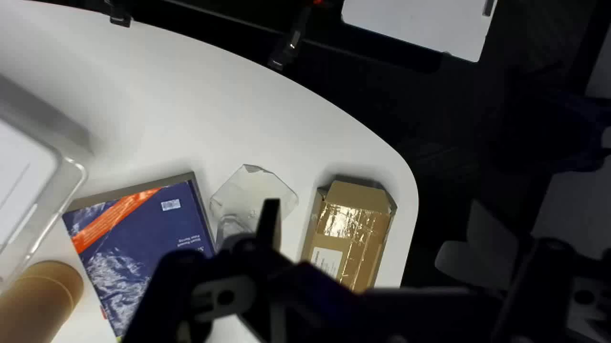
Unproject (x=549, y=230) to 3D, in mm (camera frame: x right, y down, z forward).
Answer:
(1156, 275, 1685)

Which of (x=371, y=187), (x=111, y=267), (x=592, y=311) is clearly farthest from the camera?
(x=371, y=187)

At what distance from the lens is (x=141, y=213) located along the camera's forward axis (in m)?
0.529

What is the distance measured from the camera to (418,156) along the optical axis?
169.8 centimetres

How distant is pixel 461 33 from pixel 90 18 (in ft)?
2.431

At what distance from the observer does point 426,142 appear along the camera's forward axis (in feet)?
5.522

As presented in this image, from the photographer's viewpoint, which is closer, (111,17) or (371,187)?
(111,17)

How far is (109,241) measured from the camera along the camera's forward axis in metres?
0.528

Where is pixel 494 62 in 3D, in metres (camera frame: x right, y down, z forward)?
(0.873, -0.522, 1.648)

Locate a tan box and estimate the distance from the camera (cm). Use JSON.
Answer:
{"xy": [353, 237], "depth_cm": 61.1}

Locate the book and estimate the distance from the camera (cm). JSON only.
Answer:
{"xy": [152, 233], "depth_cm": 54.0}

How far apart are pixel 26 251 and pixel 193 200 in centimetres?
24.4

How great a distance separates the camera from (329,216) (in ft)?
1.947

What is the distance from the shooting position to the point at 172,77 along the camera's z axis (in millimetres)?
522

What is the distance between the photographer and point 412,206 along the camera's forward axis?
27.26 inches

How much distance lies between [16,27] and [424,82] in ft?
4.821

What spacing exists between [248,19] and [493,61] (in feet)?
4.906

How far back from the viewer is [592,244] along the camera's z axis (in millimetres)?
1483

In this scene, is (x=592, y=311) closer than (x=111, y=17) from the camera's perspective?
Yes
